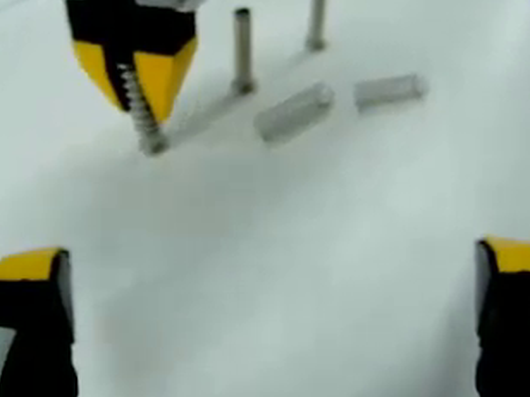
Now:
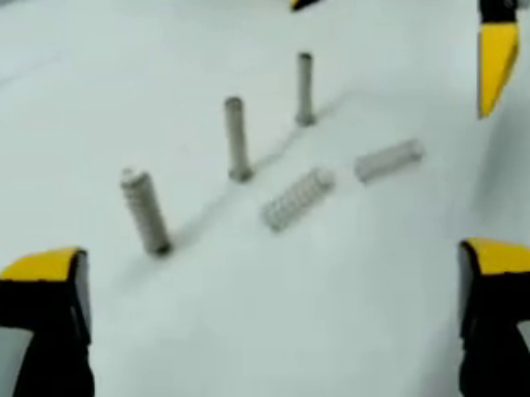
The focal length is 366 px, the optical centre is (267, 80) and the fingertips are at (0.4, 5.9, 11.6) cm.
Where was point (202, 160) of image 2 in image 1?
[208, 70]
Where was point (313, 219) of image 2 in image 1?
[307, 136]
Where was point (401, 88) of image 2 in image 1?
[414, 28]
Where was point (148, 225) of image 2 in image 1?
[146, 123]
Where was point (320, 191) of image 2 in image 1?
[318, 110]
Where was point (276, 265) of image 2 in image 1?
[267, 178]
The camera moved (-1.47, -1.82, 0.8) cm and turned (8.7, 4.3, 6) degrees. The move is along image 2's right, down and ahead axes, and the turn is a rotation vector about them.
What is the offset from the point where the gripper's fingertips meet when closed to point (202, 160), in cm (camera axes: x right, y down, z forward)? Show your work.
In image 1: (208, 70)
Lens distortion: too large to triangulate
Depth ≈ 25.4 cm
Right of the camera ≈ -4.7 cm
Down from the camera ≈ 5.7 cm
Offset = (right, down, depth) − fingertips = (-4.7, 5.7, 25.4) − (0.4, 5.9, 11.6) = (-5.1, -0.2, 13.8) cm
Between the fingers? no
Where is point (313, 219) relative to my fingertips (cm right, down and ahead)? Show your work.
In image 1: (307, 136)
Lens distortion: too large to triangulate
Depth ≈ 20.2 cm
Right of the camera ≈ 2.7 cm
Down from the camera ≈ 8.1 cm
Offset = (right, down, depth) − fingertips = (2.7, 8.1, 20.2) − (0.4, 5.9, 11.6) = (2.3, 2.2, 8.6) cm
Between the fingers? no
